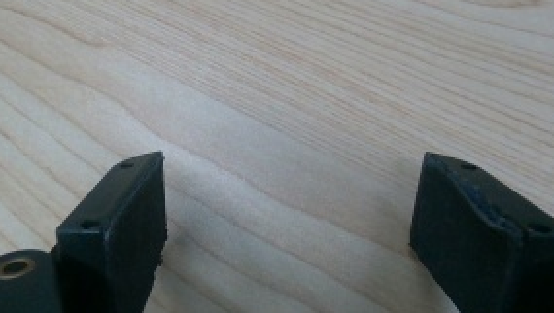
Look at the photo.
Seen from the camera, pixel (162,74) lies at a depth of 0.136 m.
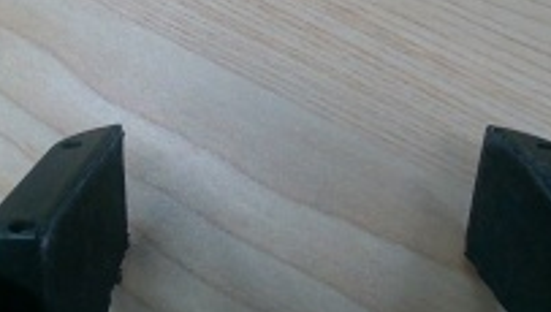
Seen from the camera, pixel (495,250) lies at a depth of 0.088 m.
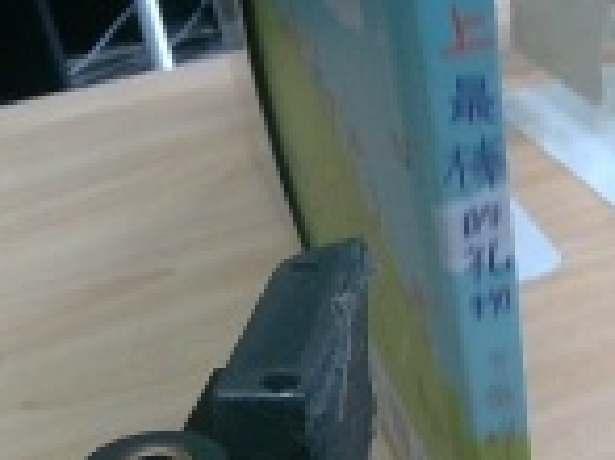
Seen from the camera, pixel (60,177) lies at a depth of 0.418 m.
